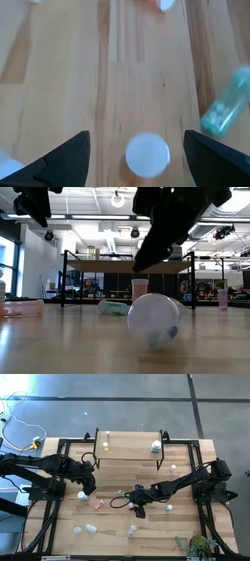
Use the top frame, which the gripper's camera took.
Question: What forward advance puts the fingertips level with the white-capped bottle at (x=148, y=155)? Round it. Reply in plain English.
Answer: The white-capped bottle at (x=148, y=155) is 0.01 meters ahead.

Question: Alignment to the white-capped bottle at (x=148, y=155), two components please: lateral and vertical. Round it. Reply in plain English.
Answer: I'd say 0.01 meters right and 0.02 meters down.

